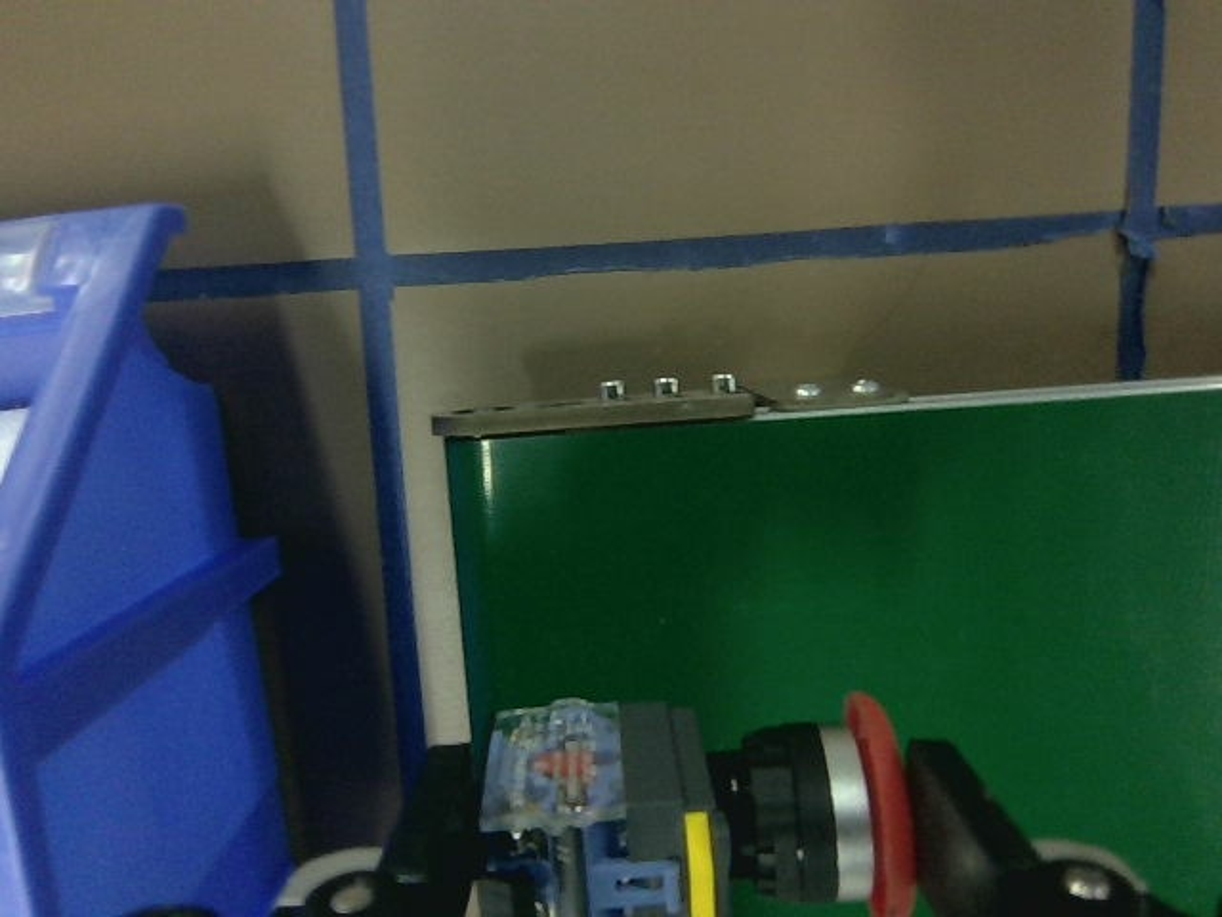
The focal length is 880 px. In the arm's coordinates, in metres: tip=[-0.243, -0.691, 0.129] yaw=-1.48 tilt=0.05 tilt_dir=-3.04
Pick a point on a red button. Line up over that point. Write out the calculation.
Red button: at (881, 807)
Going straight down, the gripper lands at: (684, 779)
Gap right in the image: about 0.031 m
Gap up in the image: about 0.004 m
Image right, in the arm's axes = (cos(yaw), sin(yaw)) = (cos(-1.48), sin(-1.48)) = (0.091, -0.996)
Image up, in the arm's axes = (-sin(yaw), cos(yaw)) = (0.996, 0.091)
Move = gap right * image right + gap up * image up = 0.031 * (0.091, -0.996) + 0.004 * (0.996, 0.091) = (0.007, -0.031) m
New position = tip + move = (-0.243, -0.691) + (0.007, -0.031) = (-0.236, -0.722) m
Distance to move = sqrt(0.007^2 + (-0.031)^2) = 0.032 m
Already lined up (within 0.02 m)? 0.032 >= 0.02, so no
